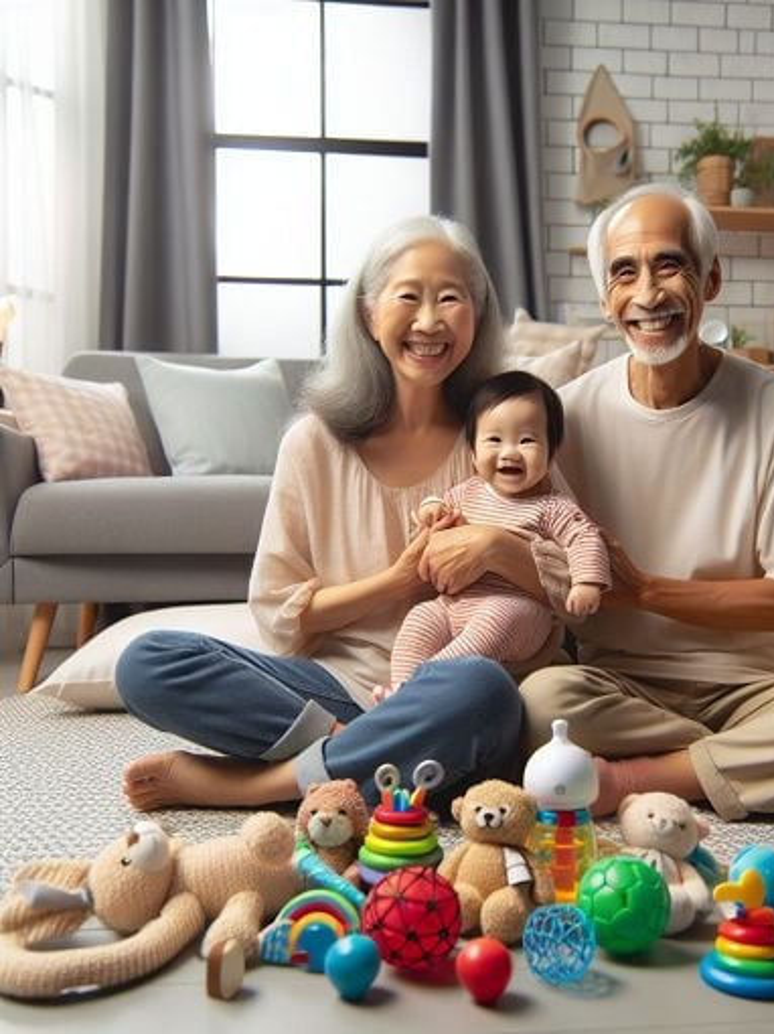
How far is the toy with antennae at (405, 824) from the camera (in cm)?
110.1
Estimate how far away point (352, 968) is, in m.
0.92
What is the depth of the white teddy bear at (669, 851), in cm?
113.8
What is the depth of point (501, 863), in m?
1.10
